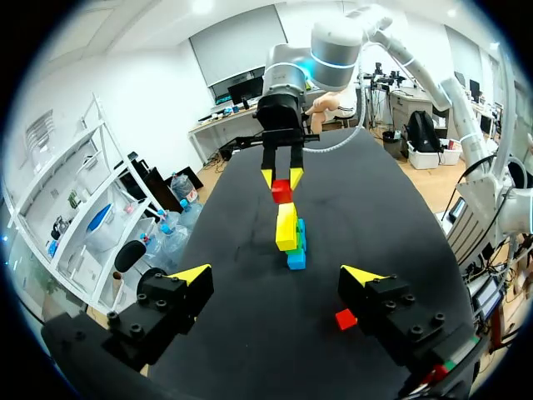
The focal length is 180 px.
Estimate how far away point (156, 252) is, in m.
1.092
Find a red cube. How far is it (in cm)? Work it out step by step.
Location: (281, 193)
Opposite edges: (281, 179), (281, 202)
Apparent size = 202 - 179 = 23 px
Real size ≈ 4.1 cm
Distance from the camera = focal length × real size / apparent size = 180 × 4.1 / 23 = 32.1 cm
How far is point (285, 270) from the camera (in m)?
0.338
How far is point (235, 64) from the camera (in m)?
2.452
